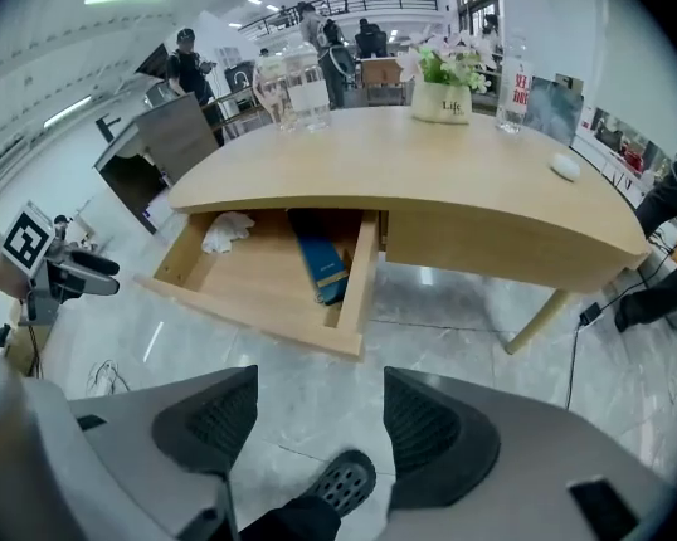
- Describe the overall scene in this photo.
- A two-jawed gripper is held in front of a light wooden desk in a large, bright indoor workspace with a shiny floor. The desk holds clear bottles and a pot of flowers, and its open drawer contains a dark blue item and something white and crumpled. People and other furniture are visible in the background.
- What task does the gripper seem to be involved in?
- It seems to be working at a desk, perhaps putting things into or taking them out of a drawer.
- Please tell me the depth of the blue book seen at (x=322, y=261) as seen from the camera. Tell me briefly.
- 25.1 cm or so.
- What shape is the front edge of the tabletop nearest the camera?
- The front edge of the tabletop is curved.
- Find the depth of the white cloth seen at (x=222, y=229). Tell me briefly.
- Estimated at 33.0 cm.
